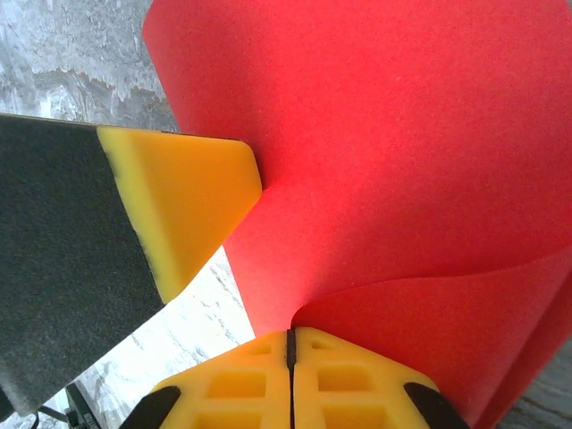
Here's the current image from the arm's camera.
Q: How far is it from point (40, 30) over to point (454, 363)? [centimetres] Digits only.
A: 29
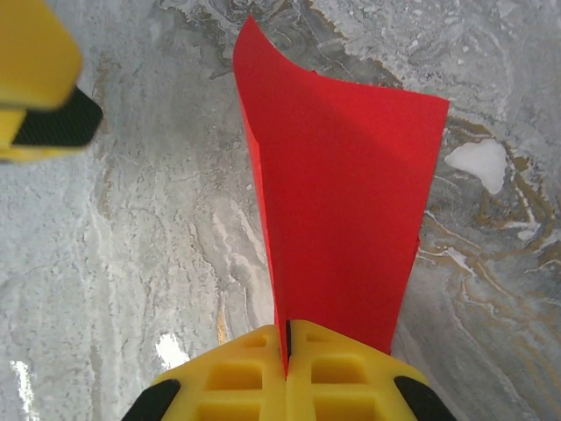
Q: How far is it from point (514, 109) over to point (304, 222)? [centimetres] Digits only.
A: 9
